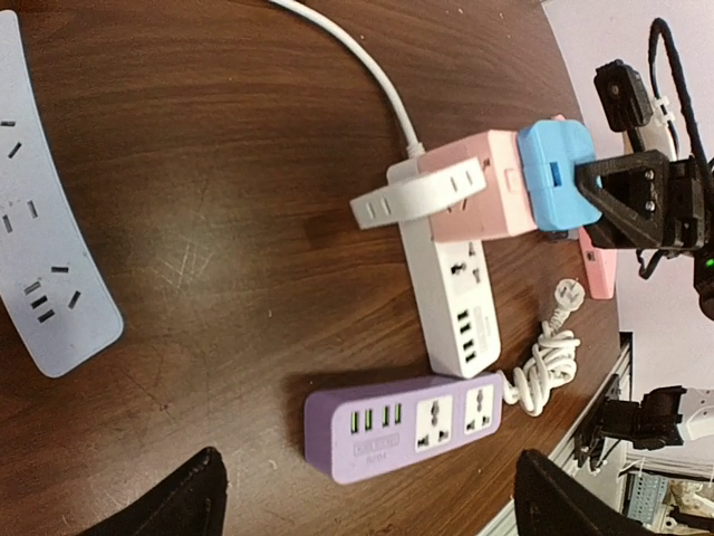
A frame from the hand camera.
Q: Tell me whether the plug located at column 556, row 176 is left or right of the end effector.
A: right
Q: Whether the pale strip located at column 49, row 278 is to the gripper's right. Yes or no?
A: no
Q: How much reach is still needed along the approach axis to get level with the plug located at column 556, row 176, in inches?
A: 5.2in
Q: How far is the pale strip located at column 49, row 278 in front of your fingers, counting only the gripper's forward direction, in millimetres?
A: 38mm
